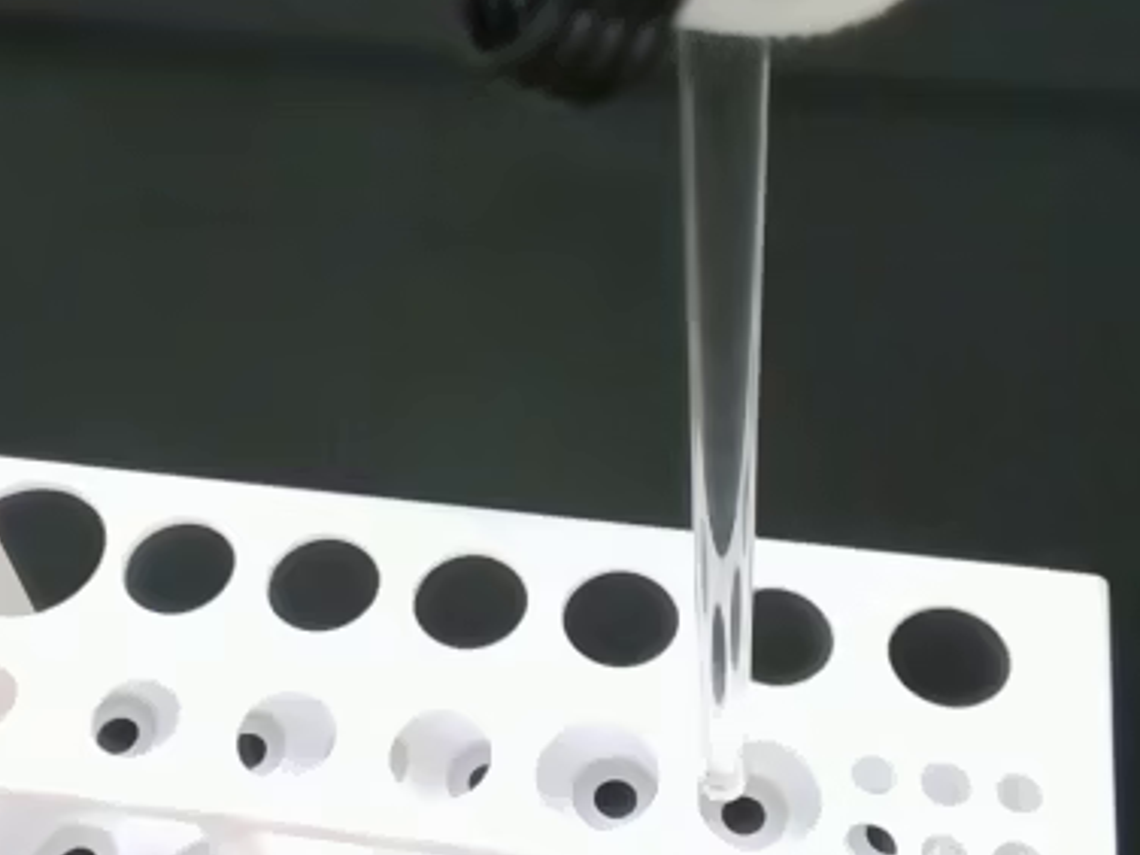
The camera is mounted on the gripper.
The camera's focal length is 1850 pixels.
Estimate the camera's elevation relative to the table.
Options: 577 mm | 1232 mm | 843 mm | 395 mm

395 mm

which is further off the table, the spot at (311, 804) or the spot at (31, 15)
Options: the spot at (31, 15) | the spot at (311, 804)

the spot at (311, 804)

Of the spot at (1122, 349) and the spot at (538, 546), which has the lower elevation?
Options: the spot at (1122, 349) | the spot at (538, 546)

the spot at (1122, 349)

